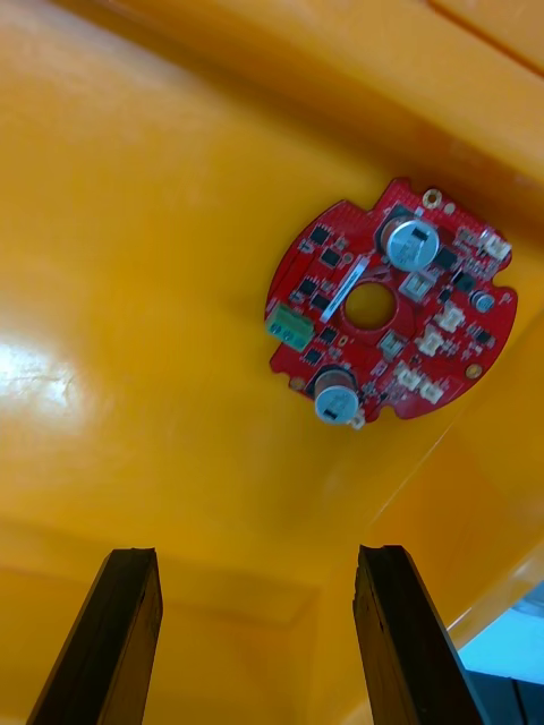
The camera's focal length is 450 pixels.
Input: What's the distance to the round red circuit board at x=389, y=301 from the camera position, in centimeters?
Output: 16.8
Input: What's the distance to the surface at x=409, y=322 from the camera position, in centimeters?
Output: 16.7
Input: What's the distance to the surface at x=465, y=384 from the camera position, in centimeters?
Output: 17.6
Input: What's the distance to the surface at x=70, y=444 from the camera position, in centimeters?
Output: 20.1
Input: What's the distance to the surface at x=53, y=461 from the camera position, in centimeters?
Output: 20.5
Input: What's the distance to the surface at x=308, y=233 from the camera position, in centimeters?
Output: 15.7
